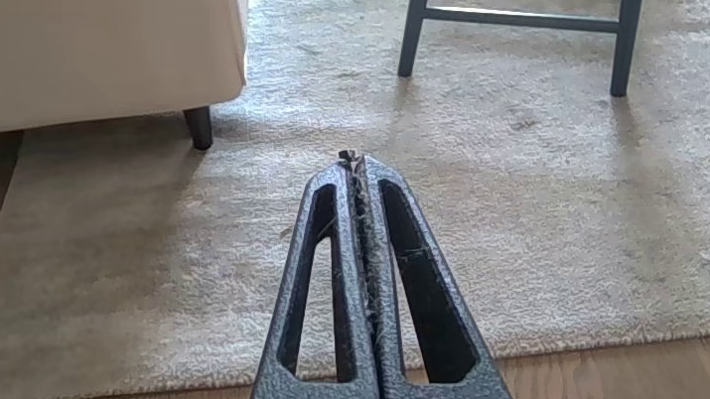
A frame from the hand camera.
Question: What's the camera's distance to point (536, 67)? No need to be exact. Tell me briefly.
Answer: It's 1195mm away.

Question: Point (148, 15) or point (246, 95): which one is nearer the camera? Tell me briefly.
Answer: I'd say point (148, 15).

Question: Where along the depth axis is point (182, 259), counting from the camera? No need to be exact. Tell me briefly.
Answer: Somewhere near 932mm.

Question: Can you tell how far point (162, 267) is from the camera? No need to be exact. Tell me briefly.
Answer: The camera is 924mm from point (162, 267).

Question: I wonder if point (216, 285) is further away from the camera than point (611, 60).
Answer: No.

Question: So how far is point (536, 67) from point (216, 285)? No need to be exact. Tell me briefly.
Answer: Roughly 703mm.

